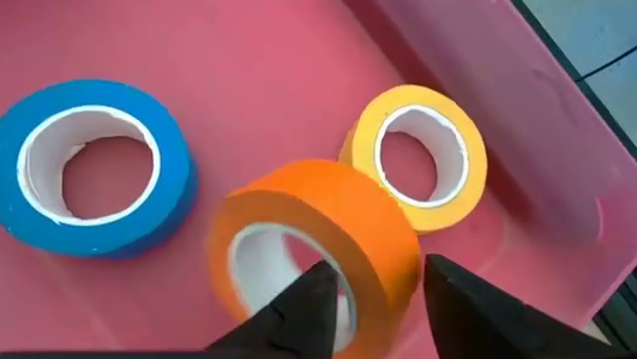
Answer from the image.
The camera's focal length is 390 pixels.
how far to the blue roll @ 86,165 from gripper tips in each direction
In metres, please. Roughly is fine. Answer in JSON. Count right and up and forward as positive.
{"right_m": -0.11, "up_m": 0.02, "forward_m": 0.05}
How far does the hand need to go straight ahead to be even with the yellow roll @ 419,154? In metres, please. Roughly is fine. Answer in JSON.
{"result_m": 0.09}
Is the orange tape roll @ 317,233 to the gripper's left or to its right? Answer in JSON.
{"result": "left"}
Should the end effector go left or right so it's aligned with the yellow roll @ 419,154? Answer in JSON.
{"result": "right"}
